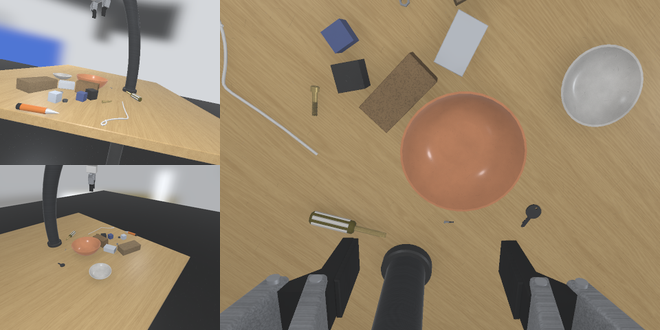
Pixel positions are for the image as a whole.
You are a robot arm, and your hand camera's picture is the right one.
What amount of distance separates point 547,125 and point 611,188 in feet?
0.51

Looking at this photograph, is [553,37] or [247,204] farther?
[247,204]

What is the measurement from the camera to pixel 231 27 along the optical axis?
0.45 meters

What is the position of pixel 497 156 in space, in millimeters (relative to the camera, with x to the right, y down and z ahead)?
(88, -13, 494)

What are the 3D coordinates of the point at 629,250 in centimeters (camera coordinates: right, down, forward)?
(33.5, 15.1, 56.9)

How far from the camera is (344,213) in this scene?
54.8 centimetres

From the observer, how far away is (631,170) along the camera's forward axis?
1.688 ft

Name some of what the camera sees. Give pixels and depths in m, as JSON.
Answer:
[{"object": "bowl", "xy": [463, 151], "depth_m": 0.502}, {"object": "cube", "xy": [350, 76], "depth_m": 0.430}, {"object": "block", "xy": [340, 35], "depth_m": 0.419}, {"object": "nut", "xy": [404, 5], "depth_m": 0.427}, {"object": "box", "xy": [399, 92], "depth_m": 0.424}, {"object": "bolt", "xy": [314, 99], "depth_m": 0.469}]

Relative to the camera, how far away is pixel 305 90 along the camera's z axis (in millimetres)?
475

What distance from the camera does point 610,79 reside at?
0.46 metres

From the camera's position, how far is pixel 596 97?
18.52 inches

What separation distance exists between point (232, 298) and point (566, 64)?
0.72 m

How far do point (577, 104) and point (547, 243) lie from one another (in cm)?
24.5

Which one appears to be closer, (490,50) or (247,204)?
(490,50)

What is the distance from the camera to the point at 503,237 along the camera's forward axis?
56.2 centimetres

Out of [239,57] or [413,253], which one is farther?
[413,253]

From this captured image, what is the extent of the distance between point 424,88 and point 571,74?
8.24 inches

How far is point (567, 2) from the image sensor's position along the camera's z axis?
1.411 feet
